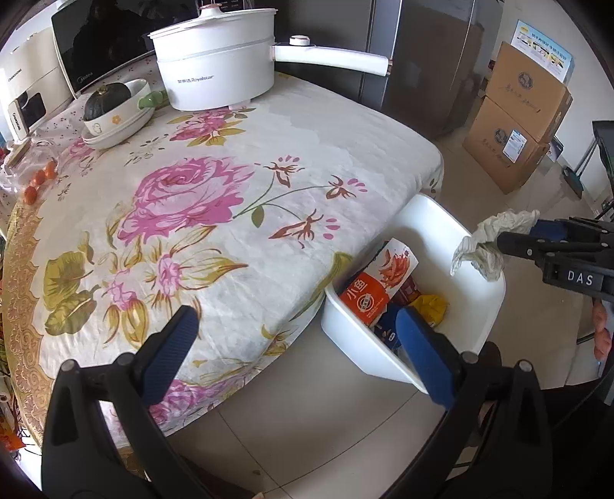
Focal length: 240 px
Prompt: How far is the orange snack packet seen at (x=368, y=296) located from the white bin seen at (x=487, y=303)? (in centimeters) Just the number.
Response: 19.1

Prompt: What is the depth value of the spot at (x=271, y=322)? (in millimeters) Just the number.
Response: 180

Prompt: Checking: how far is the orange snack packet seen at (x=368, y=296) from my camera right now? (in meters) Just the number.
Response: 0.318

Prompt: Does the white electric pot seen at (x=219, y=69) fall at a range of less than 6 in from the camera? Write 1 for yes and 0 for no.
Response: 0

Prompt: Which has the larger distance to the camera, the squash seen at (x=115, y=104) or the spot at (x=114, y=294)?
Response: squash seen at (x=115, y=104)

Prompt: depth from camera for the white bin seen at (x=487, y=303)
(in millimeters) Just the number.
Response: 254

